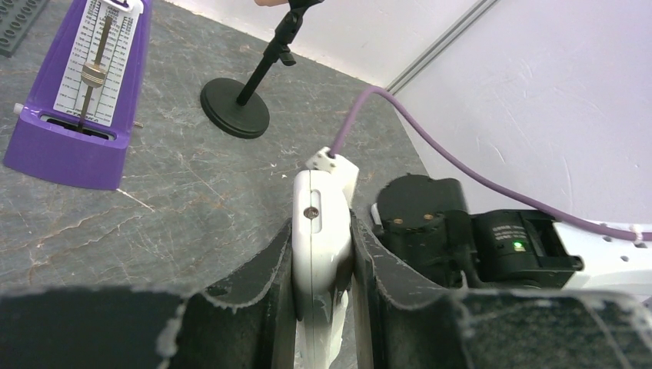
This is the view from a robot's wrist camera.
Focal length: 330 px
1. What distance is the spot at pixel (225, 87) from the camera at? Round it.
It's about 53 cm away.
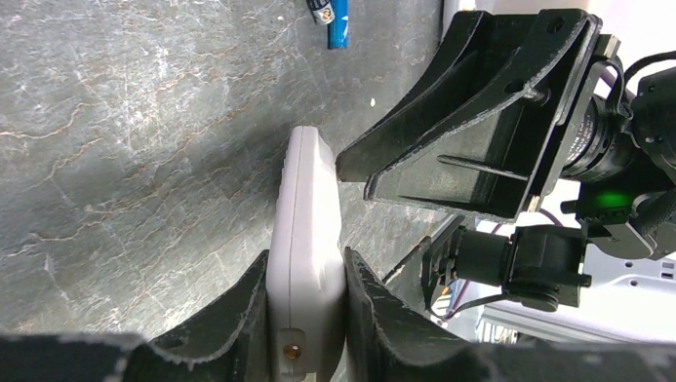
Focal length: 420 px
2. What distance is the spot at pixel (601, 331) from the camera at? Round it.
It's about 74 cm away.
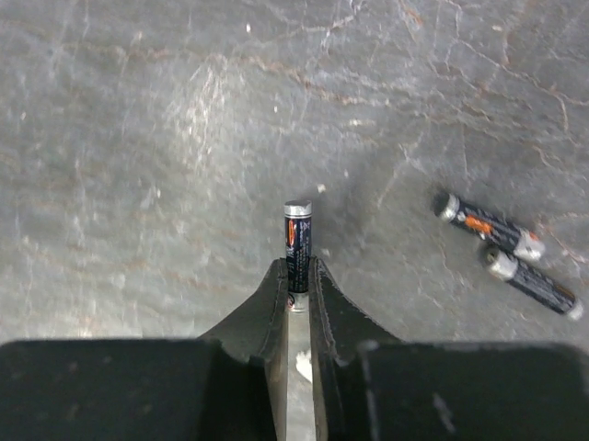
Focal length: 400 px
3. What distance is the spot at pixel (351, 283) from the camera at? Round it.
It's about 16 cm away.
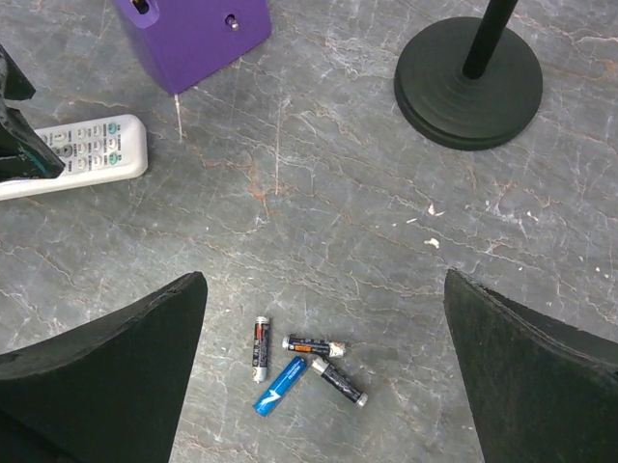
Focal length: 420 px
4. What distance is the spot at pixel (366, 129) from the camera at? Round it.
It's about 33 cm away.
